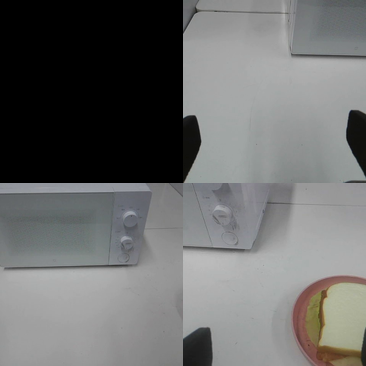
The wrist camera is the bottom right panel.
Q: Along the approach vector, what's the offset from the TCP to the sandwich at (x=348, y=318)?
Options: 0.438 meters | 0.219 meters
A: 0.219 meters
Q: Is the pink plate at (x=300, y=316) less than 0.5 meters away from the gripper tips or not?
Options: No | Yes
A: Yes
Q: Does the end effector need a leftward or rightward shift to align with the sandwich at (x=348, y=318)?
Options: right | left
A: right
